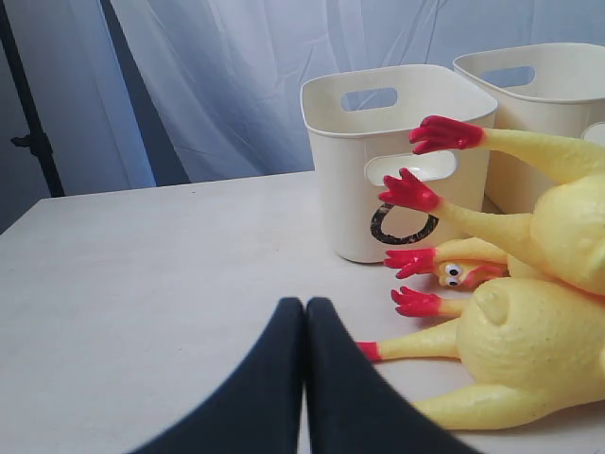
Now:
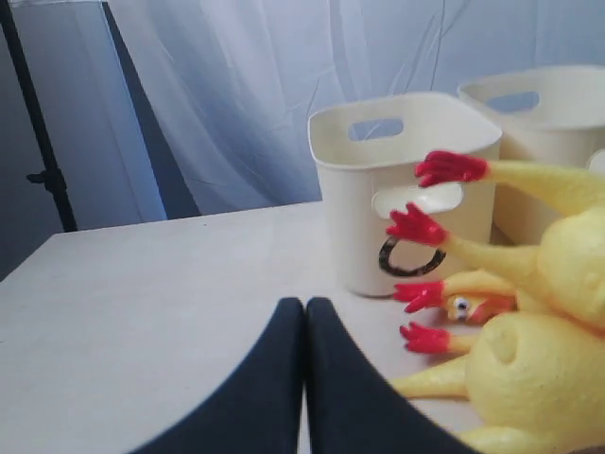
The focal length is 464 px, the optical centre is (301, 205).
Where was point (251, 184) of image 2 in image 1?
[241, 154]
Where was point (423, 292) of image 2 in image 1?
[415, 259]
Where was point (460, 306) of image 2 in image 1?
[452, 272]
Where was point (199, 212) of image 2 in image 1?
[189, 179]
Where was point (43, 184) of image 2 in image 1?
[28, 148]
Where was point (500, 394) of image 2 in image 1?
[490, 355]
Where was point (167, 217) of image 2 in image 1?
[156, 183]
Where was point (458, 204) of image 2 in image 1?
[451, 173]
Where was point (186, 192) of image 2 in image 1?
[175, 160]
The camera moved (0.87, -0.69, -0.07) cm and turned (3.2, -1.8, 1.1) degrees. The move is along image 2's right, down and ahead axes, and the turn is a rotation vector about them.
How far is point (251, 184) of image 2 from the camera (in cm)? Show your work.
Same point in image 1: (241, 154)
Lens distortion: small
Corrected for the turn = (241, 154) rotated by (-3.2, 1.8, -1.1) degrees = (255, 181)
Disparity in x = 255 - 251 = 4 px, too small to triangulate
Estimated depth ≈ 98.9 cm
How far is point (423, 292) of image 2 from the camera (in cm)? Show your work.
Same point in image 1: (415, 259)
Lens distortion: small
Corrected for the turn = (415, 259) rotated by (-3.2, 1.8, -1.1) degrees = (433, 284)
Disparity in x = 433 - 423 = 10 px
Pixels from centre = 433 - 301 = 132 px
Depth = (focal length × move right - pixels from centre × move ahead) / disparity = (464 × 0.87 - 132 × (-0.07)) / 10 = (403.68 - (-9.24)) / 10 = 412.92 / 10 = 41.3 cm
